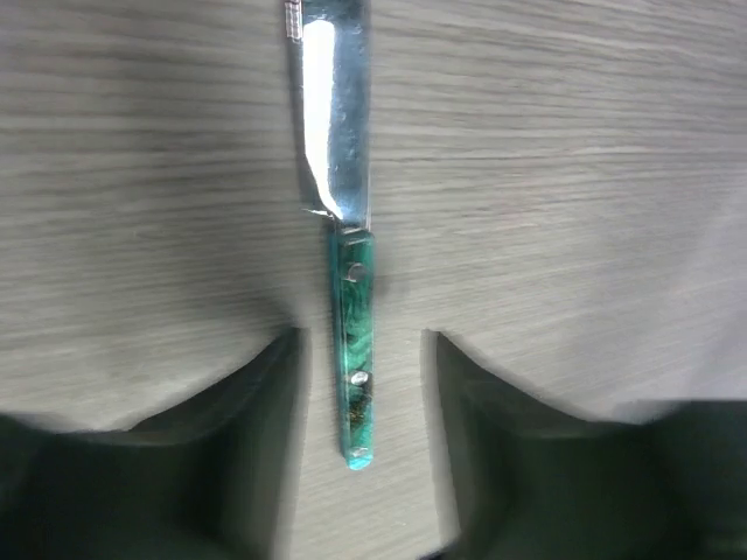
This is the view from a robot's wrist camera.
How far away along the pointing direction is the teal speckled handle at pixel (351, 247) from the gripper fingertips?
1.2 centimetres
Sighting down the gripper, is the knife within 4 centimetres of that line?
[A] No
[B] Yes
A
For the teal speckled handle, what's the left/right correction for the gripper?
left by 0.3 centimetres
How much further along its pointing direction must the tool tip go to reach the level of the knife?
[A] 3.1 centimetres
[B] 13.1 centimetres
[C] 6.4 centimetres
A
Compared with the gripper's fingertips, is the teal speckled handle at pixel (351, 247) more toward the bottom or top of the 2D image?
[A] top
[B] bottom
A
